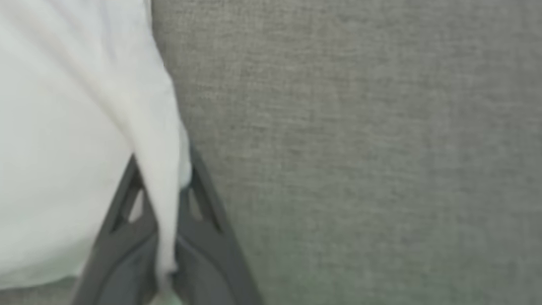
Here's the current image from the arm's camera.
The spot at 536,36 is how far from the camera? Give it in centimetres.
15.8 cm
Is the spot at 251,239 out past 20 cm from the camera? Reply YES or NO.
NO
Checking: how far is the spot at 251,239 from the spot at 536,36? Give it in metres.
0.104 m
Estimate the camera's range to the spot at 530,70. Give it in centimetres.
15.3 cm
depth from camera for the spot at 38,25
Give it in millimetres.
123 mm
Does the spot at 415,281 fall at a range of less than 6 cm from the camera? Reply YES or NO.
NO
